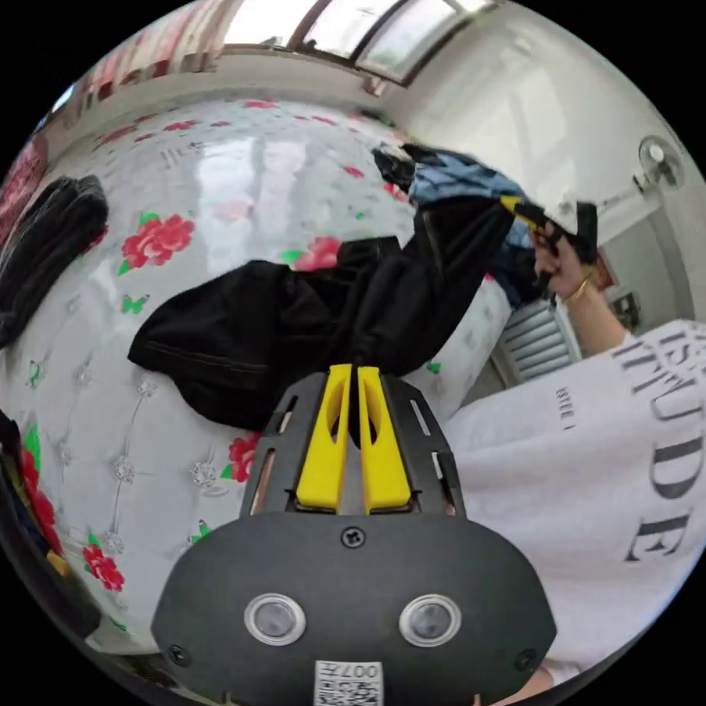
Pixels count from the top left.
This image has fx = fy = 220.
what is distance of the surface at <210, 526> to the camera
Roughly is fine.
23 centimetres.
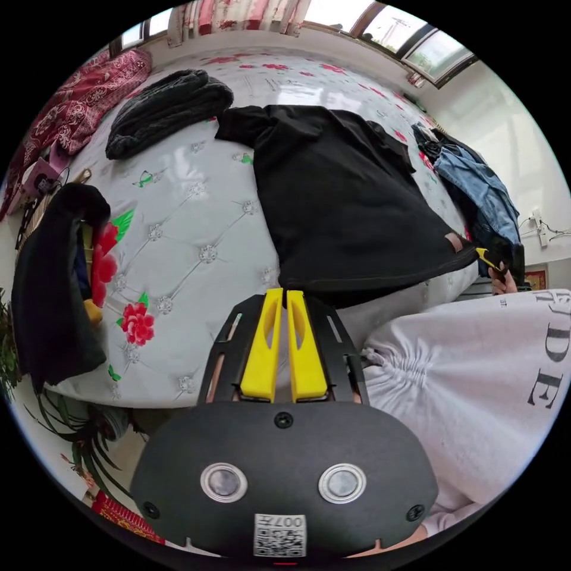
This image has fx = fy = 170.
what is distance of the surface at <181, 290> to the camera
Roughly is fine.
32 centimetres.
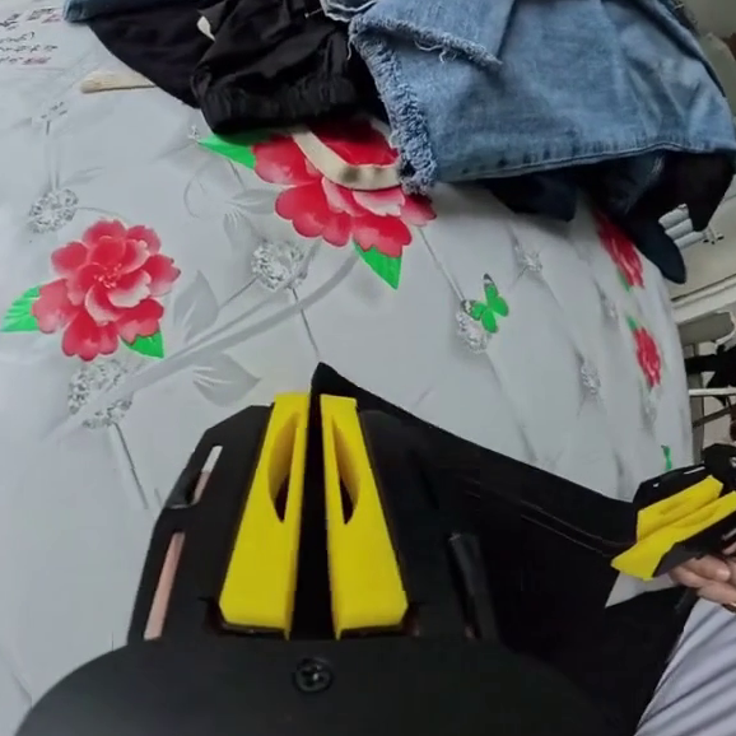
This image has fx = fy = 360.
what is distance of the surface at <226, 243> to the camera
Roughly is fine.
23 centimetres.
